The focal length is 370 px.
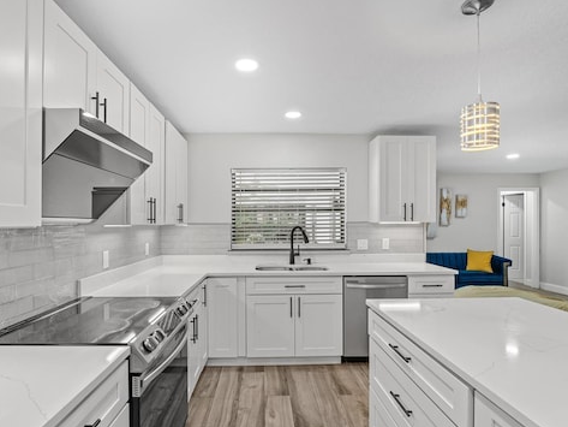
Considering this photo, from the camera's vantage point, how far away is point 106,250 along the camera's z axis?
2.77 meters

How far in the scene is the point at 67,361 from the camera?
49.5 inches

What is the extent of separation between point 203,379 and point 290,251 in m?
1.64

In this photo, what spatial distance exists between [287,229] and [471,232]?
5.45 metres

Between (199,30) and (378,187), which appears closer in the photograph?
(199,30)

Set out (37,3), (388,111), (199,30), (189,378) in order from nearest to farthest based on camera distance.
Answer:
(37,3), (199,30), (189,378), (388,111)

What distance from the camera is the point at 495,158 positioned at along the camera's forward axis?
626 cm

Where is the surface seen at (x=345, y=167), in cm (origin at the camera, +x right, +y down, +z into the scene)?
(71, -54, 441)

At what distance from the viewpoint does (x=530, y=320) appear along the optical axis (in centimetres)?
176

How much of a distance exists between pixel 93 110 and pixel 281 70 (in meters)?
1.28

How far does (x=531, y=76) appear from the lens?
9.11 feet

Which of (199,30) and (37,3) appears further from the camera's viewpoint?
(199,30)

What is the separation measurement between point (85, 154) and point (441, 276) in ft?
10.9

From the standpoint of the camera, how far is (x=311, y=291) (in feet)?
12.0

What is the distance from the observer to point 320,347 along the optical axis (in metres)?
3.64

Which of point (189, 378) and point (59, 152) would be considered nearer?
point (59, 152)

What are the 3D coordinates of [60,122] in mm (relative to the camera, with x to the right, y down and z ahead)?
(-866, -353, 1412)

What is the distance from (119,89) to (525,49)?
247 centimetres

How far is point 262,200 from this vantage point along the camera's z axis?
14.4 feet

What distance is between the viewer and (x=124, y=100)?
2.24 meters

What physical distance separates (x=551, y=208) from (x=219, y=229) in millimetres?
7191

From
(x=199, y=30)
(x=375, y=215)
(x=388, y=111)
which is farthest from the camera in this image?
(x=375, y=215)

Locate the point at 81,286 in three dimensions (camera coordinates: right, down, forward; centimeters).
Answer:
(-130, 47, 234)
